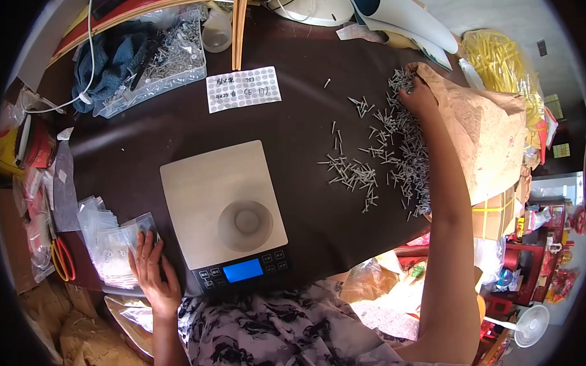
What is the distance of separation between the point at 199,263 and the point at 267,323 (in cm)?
14.8

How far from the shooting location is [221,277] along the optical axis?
0.274m

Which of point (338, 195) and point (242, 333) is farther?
point (338, 195)

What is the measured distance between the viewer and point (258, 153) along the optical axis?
27.9cm

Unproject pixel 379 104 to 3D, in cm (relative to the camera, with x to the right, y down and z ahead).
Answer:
(18.7, -17.2, 38.0)

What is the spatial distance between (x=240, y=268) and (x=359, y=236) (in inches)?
8.66

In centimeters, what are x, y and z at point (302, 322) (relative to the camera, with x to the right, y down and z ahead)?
(1.4, 21.3, 24.7)

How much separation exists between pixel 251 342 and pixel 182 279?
15.6 centimetres

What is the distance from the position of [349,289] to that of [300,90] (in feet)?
1.840

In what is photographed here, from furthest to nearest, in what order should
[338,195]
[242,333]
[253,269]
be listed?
[338,195]
[253,269]
[242,333]

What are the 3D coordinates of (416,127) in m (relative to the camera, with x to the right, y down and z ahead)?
(0.282, -0.127, 0.378)

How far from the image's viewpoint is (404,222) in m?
0.384

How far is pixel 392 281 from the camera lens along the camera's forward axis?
545mm

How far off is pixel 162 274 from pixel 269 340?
192 millimetres

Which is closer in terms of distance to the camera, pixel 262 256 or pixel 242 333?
pixel 242 333

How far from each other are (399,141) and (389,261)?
40.1 centimetres

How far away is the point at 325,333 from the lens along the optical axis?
0.729ft

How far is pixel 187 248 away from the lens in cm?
24.6

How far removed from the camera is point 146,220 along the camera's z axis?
26.1 cm

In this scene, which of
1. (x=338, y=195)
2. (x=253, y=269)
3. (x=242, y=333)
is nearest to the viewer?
(x=242, y=333)

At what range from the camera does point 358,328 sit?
0.196 metres

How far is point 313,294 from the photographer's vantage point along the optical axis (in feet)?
1.236

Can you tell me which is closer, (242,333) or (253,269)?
(242,333)
